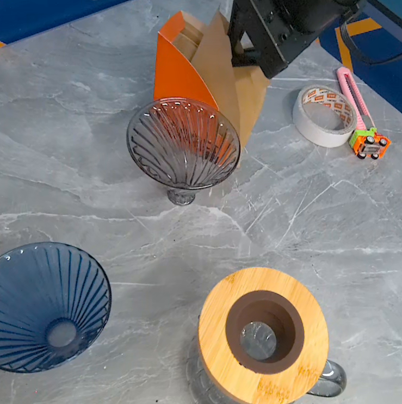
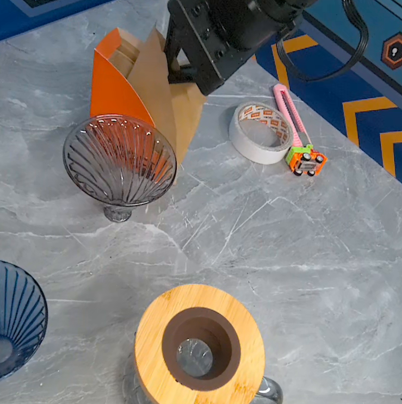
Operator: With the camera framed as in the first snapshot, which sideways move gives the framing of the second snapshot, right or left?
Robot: Right
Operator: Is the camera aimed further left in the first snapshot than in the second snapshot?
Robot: Yes
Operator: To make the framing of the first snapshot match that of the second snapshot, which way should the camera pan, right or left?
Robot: Right
